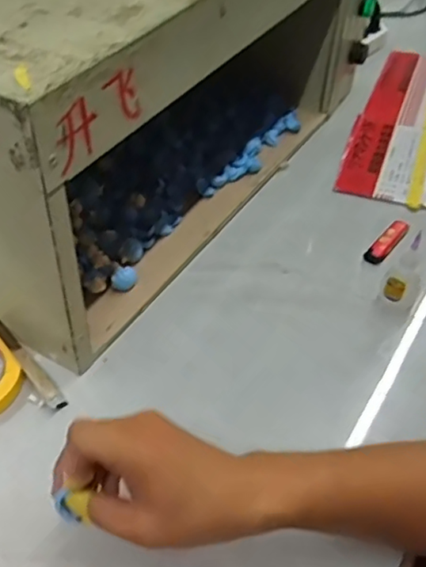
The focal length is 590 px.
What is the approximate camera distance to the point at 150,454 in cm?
36.2

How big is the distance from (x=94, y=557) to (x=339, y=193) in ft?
1.735

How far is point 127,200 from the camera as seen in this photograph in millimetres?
708

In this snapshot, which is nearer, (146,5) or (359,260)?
(146,5)

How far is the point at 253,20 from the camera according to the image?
22.95 inches

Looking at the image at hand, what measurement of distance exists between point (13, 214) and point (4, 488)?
22.8cm

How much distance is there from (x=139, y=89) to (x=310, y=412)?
31.7 centimetres

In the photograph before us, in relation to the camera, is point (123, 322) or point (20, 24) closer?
point (20, 24)

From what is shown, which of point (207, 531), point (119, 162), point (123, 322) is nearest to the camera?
point (207, 531)

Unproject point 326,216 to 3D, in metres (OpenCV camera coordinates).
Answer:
(0.135, -0.079, 0.747)

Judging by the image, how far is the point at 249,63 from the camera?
830 mm

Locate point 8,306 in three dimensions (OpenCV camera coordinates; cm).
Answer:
(-20.3, 2.2, 57.0)

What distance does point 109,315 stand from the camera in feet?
1.989

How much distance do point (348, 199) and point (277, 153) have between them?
0.368 ft

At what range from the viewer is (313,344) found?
23.36 inches

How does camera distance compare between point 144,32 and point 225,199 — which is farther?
point 225,199

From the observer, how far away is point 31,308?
54.7 cm

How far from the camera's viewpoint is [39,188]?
42.0cm

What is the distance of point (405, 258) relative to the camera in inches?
24.04

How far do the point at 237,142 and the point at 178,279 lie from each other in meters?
0.227

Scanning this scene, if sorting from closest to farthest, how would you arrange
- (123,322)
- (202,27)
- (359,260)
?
(202,27) → (123,322) → (359,260)

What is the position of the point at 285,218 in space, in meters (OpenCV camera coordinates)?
(0.085, -0.077, 0.736)

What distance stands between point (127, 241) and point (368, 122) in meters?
0.415
